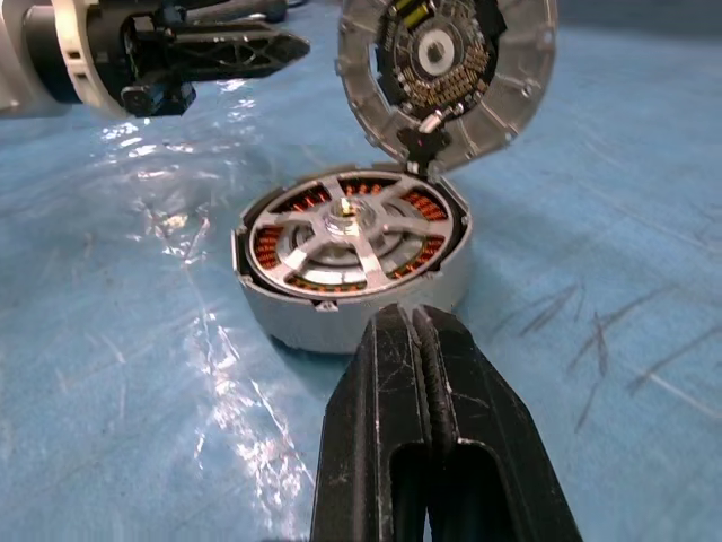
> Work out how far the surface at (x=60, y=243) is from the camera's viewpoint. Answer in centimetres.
26.5 cm.
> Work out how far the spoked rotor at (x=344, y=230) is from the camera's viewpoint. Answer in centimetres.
17.0 cm.
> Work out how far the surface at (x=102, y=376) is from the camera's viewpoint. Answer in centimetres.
18.1 cm.
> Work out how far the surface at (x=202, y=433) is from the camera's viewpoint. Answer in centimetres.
15.3 cm.
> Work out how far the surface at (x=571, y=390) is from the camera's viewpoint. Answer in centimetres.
14.2 cm.
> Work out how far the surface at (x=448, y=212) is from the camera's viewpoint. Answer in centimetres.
17.3 cm.
